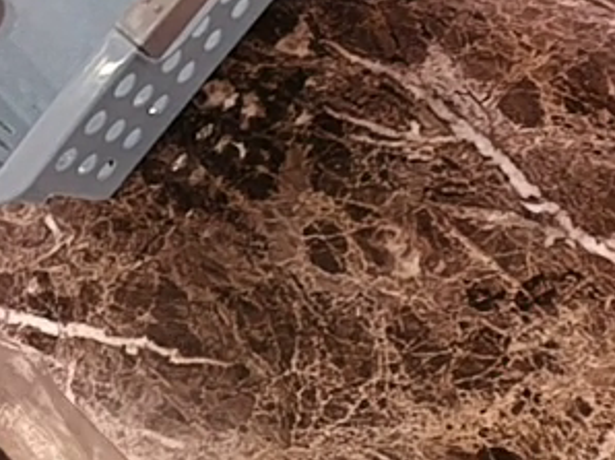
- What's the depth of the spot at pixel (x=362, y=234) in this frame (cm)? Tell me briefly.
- About 24.4 centimeters.
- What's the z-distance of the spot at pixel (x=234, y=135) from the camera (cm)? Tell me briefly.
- 25.4 centimeters or so.
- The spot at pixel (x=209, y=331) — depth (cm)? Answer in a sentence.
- The spot at pixel (x=209, y=331) sits about 25.0 centimeters away.
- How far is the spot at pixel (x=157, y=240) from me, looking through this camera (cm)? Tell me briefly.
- Roughly 25.6 centimeters.
